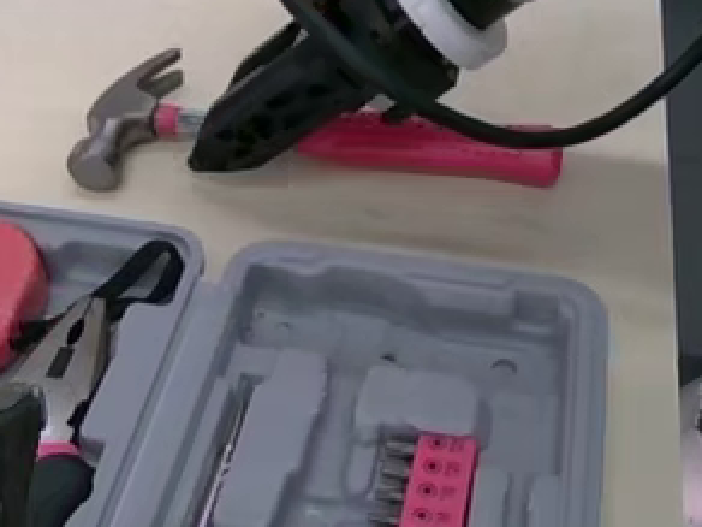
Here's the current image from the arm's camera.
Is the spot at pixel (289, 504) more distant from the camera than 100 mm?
yes
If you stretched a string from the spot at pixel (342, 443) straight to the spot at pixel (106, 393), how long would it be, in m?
It's about 0.071 m.
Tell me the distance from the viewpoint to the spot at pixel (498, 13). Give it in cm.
The depth is 29.4 cm.
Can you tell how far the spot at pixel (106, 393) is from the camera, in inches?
Approximately 10.8 in.
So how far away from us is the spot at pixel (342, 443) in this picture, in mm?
The camera is 264 mm from the spot at pixel (342, 443).
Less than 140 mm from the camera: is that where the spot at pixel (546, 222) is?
no
